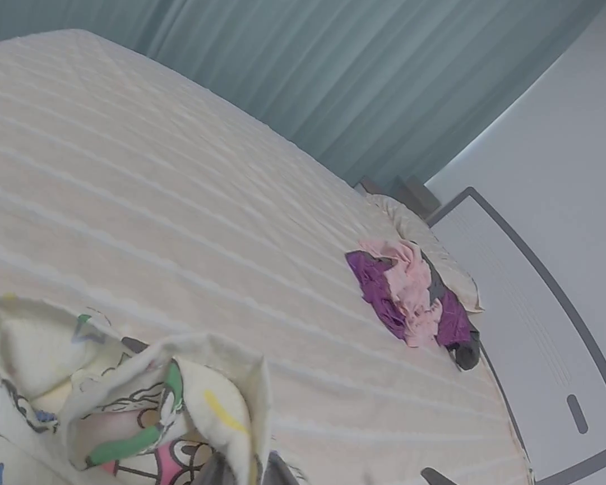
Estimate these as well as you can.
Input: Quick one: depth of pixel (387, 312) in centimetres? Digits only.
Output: 64.6
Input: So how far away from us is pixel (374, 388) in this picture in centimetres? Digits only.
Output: 43.5
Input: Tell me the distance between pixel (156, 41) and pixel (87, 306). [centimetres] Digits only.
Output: 145.6
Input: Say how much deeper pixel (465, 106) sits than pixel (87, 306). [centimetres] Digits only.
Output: 146.0
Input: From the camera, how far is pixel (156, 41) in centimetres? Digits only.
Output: 114.6
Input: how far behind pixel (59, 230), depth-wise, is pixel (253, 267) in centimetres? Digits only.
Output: 19.2
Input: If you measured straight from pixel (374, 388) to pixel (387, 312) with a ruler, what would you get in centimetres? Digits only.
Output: 23.5
